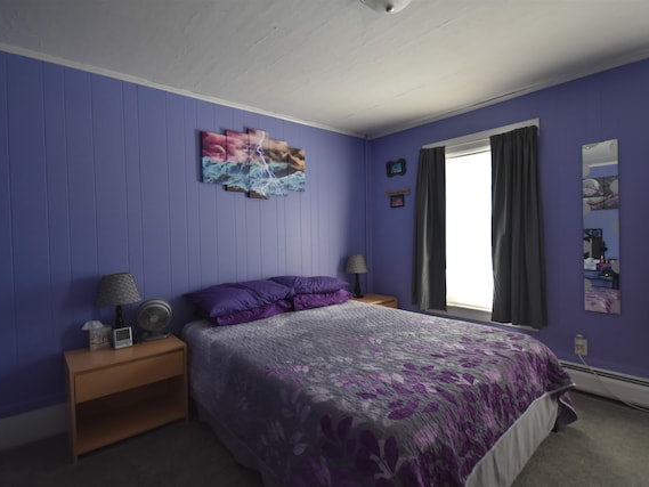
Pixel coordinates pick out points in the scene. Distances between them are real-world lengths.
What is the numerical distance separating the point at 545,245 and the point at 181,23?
3140 millimetres

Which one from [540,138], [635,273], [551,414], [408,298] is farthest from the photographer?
[408,298]

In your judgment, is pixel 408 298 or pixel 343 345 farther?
pixel 408 298

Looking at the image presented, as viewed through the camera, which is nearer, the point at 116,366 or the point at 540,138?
the point at 116,366

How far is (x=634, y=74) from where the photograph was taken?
240cm

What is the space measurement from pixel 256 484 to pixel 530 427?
1494 millimetres

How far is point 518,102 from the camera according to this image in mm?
2999

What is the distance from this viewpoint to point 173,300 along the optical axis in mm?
2795

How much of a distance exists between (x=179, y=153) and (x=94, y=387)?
182 centimetres

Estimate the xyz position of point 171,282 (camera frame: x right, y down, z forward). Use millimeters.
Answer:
(-1256, 319, 2785)

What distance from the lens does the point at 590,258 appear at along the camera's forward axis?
2616 millimetres

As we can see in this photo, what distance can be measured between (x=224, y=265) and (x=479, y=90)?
2773mm

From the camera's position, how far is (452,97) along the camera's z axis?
10.2 feet

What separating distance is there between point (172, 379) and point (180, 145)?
1.88 metres

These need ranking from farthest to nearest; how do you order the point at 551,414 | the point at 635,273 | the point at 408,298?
the point at 408,298, the point at 635,273, the point at 551,414

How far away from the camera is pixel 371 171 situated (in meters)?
4.35

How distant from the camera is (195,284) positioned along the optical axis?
2.92 metres

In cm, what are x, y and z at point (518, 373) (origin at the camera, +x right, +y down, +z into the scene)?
(104, 70, 178)

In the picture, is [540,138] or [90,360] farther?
[540,138]

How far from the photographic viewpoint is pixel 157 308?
2.51m

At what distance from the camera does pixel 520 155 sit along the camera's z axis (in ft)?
9.59

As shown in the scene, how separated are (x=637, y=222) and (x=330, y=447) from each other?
2680 mm

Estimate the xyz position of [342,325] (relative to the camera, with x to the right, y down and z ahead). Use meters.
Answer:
(0.14, 0.62, 2.53)
